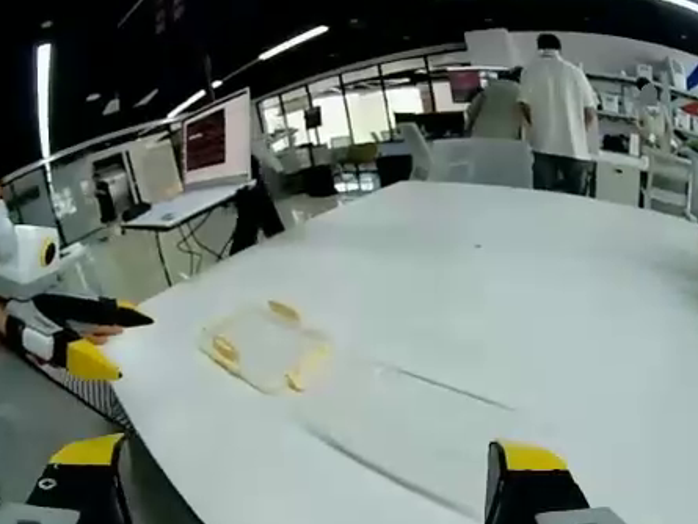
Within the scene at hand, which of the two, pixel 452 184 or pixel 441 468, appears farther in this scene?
pixel 452 184

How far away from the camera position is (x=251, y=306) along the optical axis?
1.643 feet

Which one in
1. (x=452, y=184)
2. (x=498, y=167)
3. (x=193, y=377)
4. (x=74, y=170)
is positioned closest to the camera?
(x=193, y=377)

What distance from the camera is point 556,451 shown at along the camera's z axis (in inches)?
7.88

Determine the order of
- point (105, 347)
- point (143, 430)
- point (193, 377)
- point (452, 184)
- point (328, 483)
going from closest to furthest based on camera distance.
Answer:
point (328, 483), point (143, 430), point (193, 377), point (105, 347), point (452, 184)

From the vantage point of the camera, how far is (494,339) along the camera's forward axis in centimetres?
34.7

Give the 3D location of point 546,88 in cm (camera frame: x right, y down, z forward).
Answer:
(158.5, -137.9, 201.0)

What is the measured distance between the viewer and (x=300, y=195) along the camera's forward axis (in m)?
5.02

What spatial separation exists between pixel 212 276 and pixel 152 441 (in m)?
0.43

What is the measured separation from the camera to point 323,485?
0.691 feet

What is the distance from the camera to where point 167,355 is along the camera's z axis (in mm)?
396

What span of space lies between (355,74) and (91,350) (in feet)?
19.19

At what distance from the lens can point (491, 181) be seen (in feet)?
4.63

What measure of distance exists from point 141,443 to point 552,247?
0.72m

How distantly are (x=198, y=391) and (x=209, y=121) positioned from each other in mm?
759

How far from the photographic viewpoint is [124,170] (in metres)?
4.26

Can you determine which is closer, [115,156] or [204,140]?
[204,140]

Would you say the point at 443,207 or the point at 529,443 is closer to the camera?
the point at 529,443

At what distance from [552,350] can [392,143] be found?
4.52 m

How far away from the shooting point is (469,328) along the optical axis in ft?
1.23

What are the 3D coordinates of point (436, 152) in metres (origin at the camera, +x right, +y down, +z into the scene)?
(0.427, -0.522, 1.497)

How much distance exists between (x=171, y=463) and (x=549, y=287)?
523mm

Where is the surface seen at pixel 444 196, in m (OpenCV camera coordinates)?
(0.301, -0.205, 0.999)
